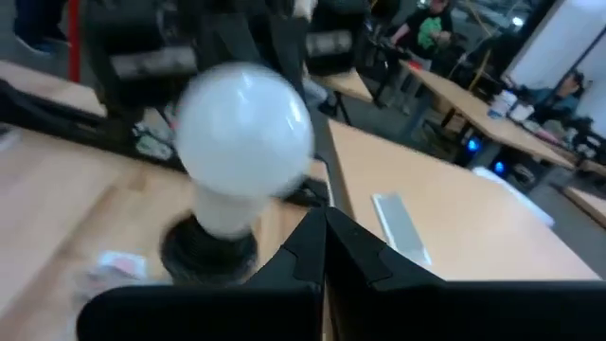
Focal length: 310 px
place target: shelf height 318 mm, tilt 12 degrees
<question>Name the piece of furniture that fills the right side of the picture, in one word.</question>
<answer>Table</answer>
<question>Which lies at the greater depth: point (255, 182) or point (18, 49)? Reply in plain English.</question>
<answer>The more distant is point (18, 49).</answer>
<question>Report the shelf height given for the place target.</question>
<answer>The shelf height is 318 mm.</answer>
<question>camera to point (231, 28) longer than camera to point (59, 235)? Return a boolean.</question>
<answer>false</answer>
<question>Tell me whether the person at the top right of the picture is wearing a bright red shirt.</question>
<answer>No, the person's shirt is black with a green design.</answer>
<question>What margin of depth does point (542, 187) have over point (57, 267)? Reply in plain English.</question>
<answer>Looks like 238.3 cm.</answer>
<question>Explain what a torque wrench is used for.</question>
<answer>A torque wrench is used to tighten a bolt or nut to a specific torque.</answer>
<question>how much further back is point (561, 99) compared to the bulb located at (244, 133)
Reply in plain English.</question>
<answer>About 298.0 cm.</answer>
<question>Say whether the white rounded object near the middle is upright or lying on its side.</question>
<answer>It is upright, with its round part on top.</answer>
